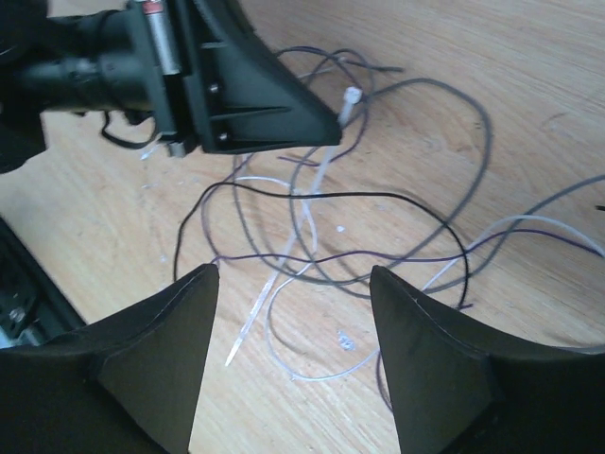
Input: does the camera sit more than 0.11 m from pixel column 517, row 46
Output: Yes
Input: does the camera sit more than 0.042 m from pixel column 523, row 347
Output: Yes
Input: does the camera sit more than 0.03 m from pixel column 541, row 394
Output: Yes
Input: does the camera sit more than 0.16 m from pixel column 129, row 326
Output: No
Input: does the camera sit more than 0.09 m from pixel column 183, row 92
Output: Yes
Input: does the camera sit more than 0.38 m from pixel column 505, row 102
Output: No
